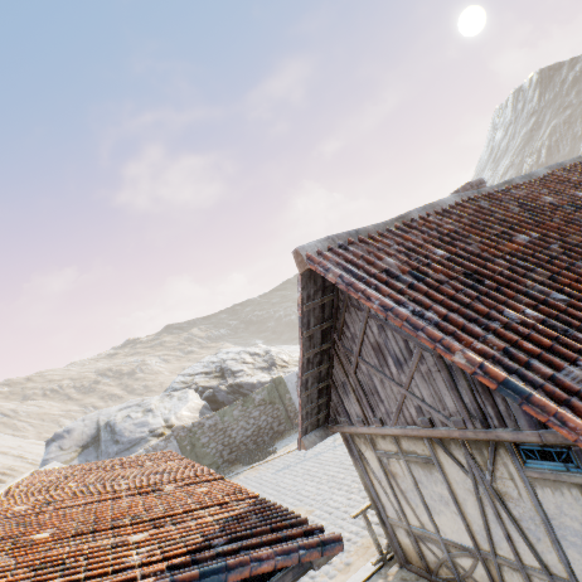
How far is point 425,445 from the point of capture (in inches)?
236

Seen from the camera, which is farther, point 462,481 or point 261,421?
point 261,421

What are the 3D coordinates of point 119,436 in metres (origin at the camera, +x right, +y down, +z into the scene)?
(-9.58, 8.19, 22.42)

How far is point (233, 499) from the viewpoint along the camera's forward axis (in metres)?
5.73

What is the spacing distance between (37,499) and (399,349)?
7.31 metres

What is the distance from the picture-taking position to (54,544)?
15.2 feet

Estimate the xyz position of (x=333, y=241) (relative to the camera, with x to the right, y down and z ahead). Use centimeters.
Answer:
(60, -69, 568)

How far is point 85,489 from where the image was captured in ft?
26.1

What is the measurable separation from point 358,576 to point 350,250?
6.82 m

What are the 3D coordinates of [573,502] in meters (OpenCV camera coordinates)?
(3.03, 2.27, 4.20)

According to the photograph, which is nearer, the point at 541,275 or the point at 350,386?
the point at 541,275

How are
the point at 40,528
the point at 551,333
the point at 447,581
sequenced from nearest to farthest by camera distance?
the point at 551,333, the point at 40,528, the point at 447,581

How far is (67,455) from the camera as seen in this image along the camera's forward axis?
22.8 m

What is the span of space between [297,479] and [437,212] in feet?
40.1

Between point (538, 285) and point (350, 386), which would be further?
point (350, 386)

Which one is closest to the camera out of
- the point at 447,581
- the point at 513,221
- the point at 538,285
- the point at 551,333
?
the point at 551,333

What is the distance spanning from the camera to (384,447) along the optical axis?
6944 mm

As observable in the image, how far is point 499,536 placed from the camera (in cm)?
528

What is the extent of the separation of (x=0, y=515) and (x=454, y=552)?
7273 mm

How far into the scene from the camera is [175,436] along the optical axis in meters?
21.4

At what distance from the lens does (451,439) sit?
5.40m

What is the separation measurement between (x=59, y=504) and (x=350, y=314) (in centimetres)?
592

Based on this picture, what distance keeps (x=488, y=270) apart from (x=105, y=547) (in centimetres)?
543
